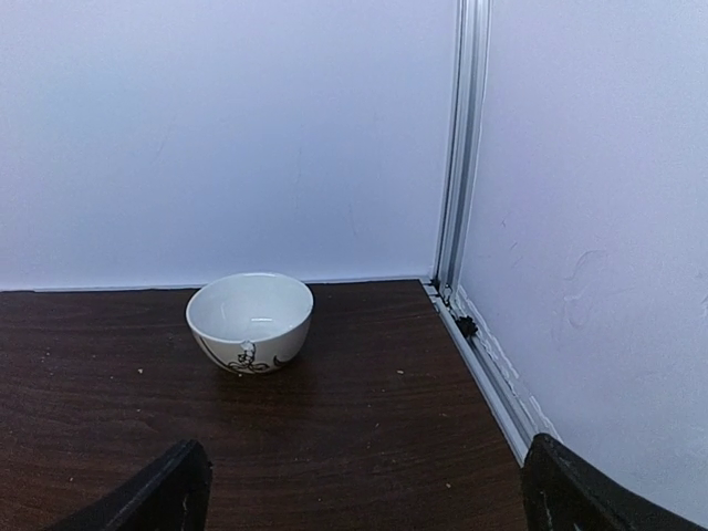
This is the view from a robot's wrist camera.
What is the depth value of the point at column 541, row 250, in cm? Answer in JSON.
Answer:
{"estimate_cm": 32.9}
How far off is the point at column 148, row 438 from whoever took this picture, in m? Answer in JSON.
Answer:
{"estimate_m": 0.253}
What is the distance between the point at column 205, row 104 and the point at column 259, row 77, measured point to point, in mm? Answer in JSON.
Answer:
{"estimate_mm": 73}
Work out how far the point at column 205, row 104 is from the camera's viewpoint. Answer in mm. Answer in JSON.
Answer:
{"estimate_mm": 400}
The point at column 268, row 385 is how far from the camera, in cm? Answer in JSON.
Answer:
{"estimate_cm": 32.6}
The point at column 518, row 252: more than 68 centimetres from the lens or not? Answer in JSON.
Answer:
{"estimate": false}
